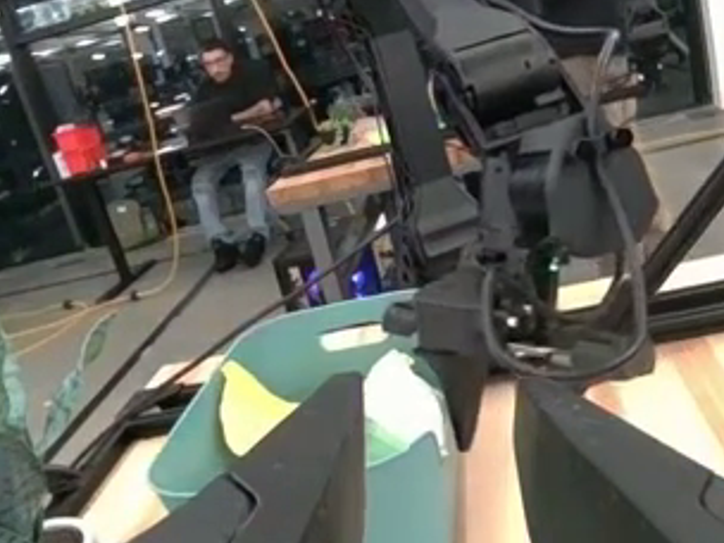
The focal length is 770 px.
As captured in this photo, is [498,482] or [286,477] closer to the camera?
[286,477]

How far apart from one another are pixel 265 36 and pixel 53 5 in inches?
51.93

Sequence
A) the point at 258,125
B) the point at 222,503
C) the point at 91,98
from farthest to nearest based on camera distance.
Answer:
the point at 91,98 > the point at 258,125 > the point at 222,503

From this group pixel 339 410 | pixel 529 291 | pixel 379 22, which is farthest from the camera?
pixel 379 22

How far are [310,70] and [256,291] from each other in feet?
4.80

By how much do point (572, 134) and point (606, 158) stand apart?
0.076ft

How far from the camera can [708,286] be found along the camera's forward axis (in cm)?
75.3

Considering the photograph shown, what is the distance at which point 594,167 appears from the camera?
0.42 meters

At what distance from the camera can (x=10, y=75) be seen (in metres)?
4.82

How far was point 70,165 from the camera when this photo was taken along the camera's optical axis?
4.53 meters

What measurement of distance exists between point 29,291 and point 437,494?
16.425 ft

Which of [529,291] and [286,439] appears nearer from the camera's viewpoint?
[286,439]

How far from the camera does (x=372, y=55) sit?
678 millimetres

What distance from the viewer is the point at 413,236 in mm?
696

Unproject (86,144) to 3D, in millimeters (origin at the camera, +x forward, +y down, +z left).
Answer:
(4530, -743, 1603)

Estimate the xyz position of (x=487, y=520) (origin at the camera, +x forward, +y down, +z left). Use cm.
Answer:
(54.3, 17.6, -8.9)

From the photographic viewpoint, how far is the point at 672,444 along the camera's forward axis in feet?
1.86

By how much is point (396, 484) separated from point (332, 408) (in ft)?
1.28

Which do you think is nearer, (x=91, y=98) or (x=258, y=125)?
(x=258, y=125)

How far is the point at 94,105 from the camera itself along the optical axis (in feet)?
15.88

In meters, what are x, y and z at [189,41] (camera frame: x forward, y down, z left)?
(4.671, -1.384, 1.038)

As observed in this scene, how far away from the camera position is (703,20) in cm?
463.3

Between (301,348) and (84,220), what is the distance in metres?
4.67
